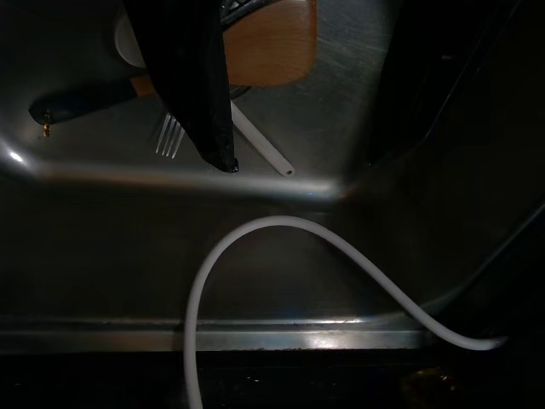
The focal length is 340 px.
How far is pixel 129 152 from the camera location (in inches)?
15.14

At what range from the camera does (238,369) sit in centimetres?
31.7

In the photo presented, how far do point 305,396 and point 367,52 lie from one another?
36.3 cm

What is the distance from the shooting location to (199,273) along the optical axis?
1.037 ft

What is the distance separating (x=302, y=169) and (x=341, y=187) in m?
0.060

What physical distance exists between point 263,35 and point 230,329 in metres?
0.274

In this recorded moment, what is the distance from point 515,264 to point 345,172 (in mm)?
213

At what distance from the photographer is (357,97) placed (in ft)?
1.218

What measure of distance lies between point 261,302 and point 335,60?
254 mm

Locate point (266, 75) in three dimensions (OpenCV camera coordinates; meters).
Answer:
(-0.002, -0.136, 0.344)

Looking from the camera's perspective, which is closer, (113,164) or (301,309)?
(301,309)

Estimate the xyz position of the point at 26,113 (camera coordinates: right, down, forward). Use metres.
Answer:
(-0.249, -0.097, 0.346)

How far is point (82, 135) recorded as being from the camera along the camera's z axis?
36.8 cm

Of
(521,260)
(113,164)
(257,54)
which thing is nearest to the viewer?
(521,260)

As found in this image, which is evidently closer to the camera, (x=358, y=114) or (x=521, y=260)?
(x=521, y=260)

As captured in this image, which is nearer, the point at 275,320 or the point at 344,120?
the point at 275,320

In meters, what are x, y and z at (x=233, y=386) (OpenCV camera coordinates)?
(-0.034, 0.172, 0.323)

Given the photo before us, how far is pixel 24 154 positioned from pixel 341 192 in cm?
37.6

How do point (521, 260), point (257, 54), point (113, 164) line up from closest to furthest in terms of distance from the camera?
1. point (521, 260)
2. point (257, 54)
3. point (113, 164)

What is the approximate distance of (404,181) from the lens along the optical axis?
0.395 m

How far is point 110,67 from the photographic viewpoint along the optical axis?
12.60 inches

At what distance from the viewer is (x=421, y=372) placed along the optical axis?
0.361 m

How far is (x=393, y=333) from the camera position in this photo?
0.335 meters
